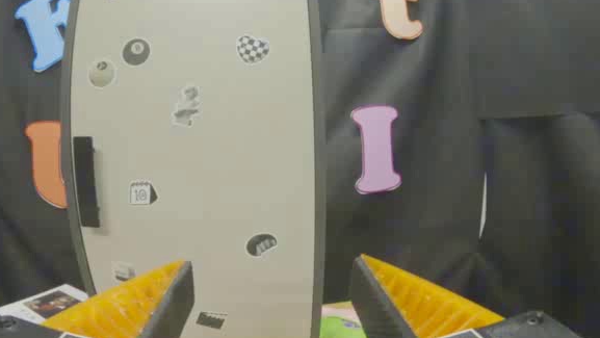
Taking depth into account, the point at (439, 229) and the point at (0, 120) are 161.5 cm apart.
The tall shoe cabinet at pixel (196, 148) sits 46.1 cm from the camera.
Out of the point at (0, 120) and the point at (181, 125), closest to the camera is the point at (181, 125).
By my estimate, the dark vertical handle at pixel (85, 182) is 42.6 cm from the camera.
